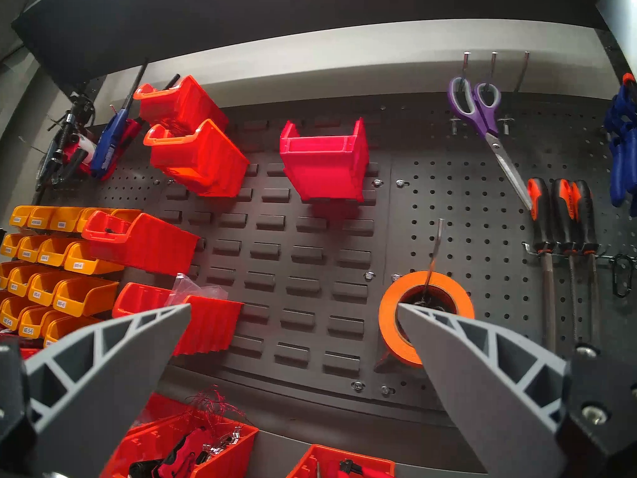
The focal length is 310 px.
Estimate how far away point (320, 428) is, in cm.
40.1
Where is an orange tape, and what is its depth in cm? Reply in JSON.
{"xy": [410, 284], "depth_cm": 38.7}
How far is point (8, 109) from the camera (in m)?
1.051
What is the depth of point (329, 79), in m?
0.742
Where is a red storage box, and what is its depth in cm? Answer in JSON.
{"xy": [150, 245], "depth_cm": 44.2}
